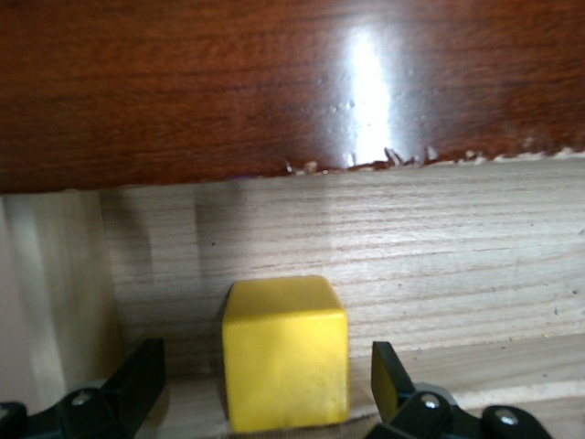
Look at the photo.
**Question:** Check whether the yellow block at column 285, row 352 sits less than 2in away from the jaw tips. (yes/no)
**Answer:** yes

